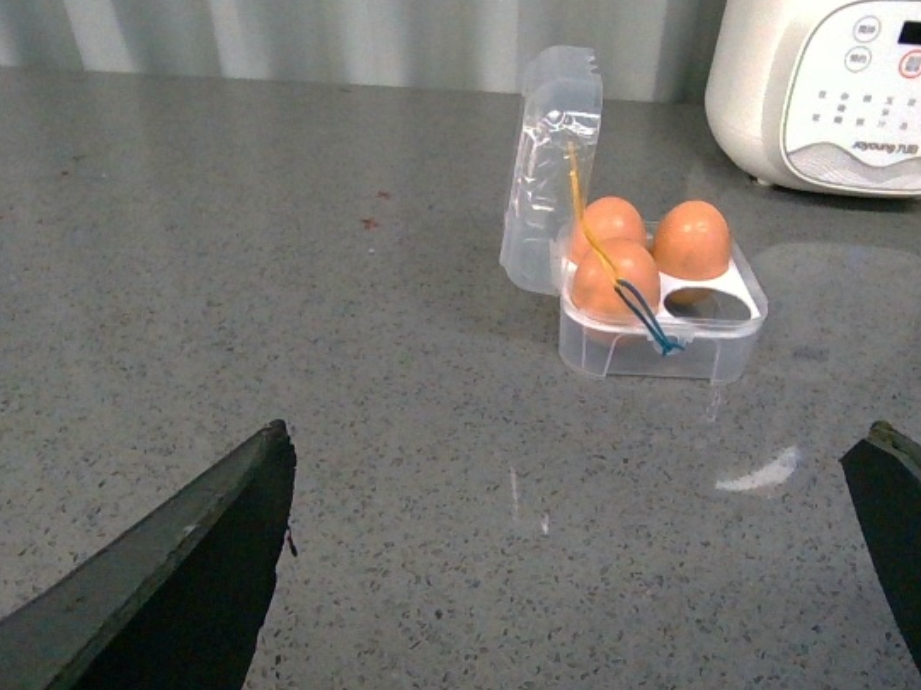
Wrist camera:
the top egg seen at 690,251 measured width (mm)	39
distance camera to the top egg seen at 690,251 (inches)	13.7
